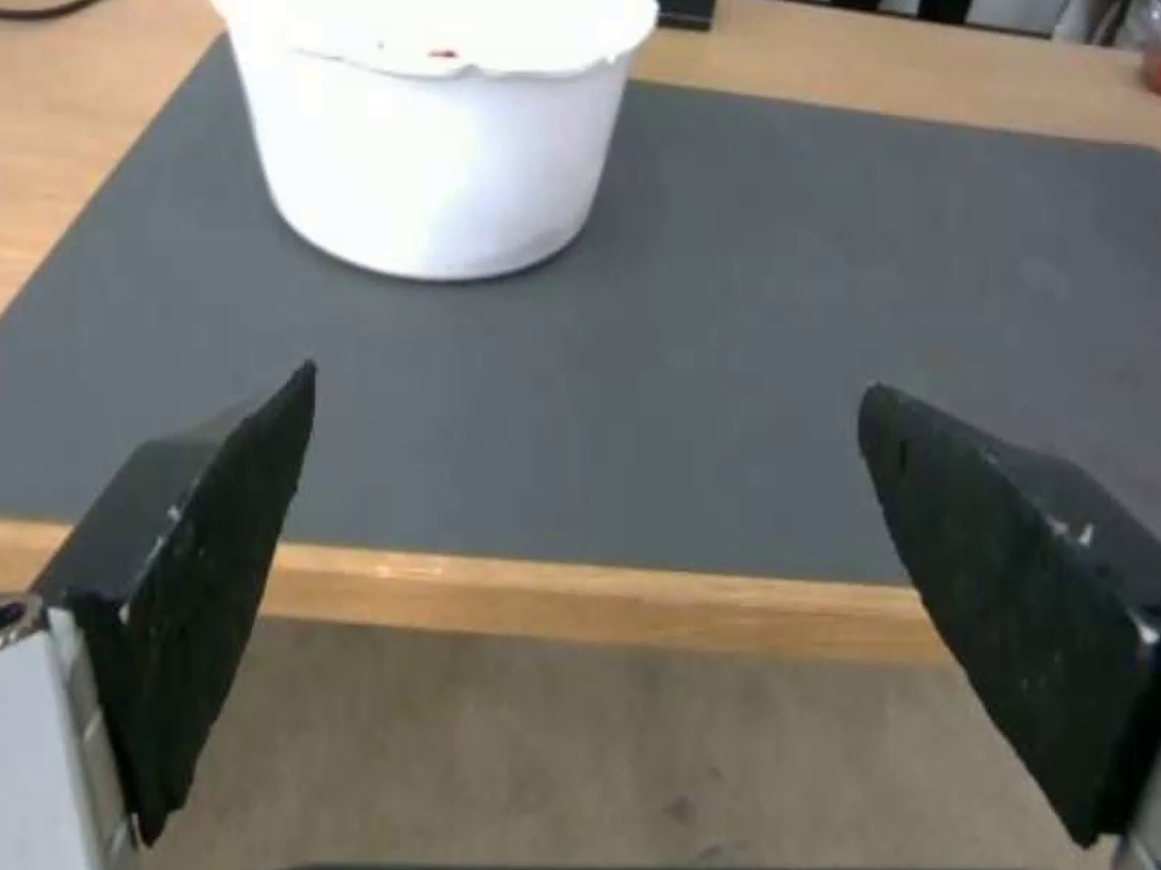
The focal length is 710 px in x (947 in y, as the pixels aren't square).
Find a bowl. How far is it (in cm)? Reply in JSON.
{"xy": [428, 99], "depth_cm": 29.1}
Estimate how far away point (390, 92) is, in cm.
29.0
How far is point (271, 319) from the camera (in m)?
0.321
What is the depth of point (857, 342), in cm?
36.0
